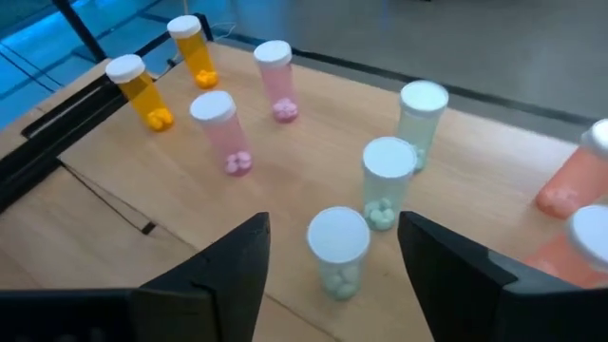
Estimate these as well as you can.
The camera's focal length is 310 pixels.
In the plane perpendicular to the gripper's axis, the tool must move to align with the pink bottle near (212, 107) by 7.1 centimeters left and 2.6 centimeters up.
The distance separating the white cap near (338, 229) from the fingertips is 2.2 centimeters.
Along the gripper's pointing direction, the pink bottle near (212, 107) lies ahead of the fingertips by 9.2 centimeters.
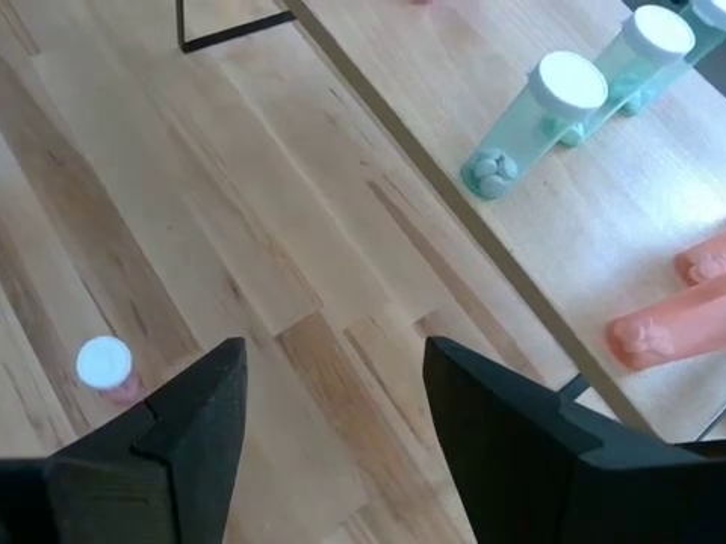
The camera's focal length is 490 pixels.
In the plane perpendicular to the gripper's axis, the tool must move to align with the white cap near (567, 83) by 8.2 centimeters right and 5.8 centimeters up.
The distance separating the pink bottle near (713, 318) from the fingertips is 13.9 centimeters.
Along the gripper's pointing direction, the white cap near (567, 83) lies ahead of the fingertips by 8.3 centimeters.
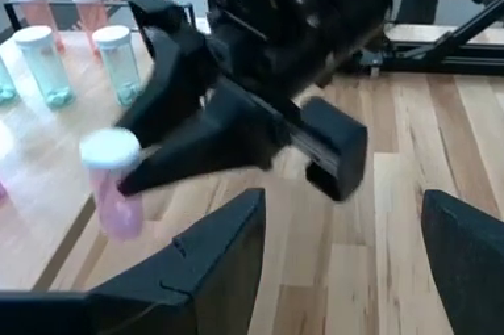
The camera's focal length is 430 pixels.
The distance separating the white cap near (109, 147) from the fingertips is 14.7 centimeters.
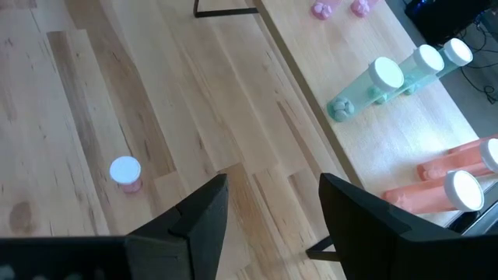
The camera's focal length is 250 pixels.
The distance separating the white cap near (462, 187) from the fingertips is 13.2 centimeters.
